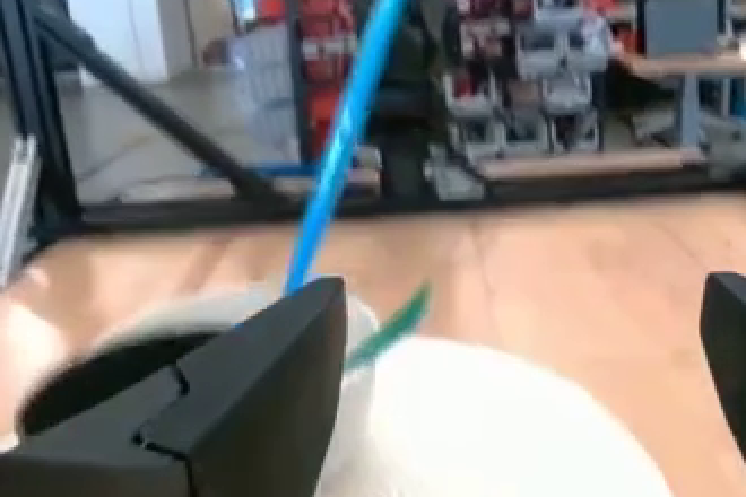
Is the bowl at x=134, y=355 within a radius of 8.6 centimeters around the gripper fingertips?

nope

